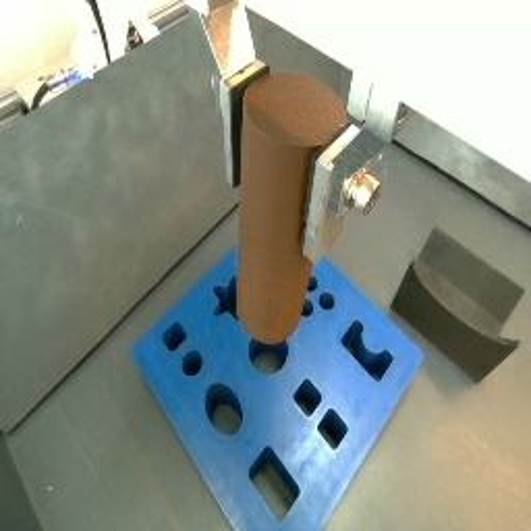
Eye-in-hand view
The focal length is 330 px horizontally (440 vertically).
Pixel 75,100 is 15.4 cm above the table.
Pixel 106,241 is 6.1 cm above the table.
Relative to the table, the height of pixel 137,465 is 0.0 cm.
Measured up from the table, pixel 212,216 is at 1.6 cm.
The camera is 37.3 cm above the table.
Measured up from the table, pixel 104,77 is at 15.6 cm.
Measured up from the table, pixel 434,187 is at 0.0 cm.
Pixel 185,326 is 5.0 cm above the table.
